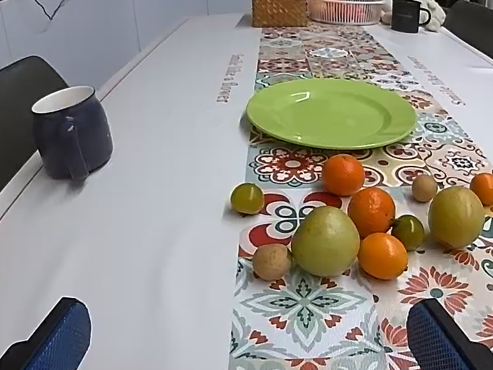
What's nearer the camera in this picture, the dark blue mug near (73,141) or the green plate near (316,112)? the dark blue mug
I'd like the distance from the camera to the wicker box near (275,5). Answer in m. It's about 0.980 metres away.
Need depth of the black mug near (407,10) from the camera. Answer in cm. I'd say 93.4 centimetres.
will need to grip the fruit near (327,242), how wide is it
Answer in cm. Around 4.4 centimetres, I'd say.
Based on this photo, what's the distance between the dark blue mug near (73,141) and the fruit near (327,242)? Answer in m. 0.267 metres or so.
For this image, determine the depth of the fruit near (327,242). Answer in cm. It's 24.9 centimetres away.
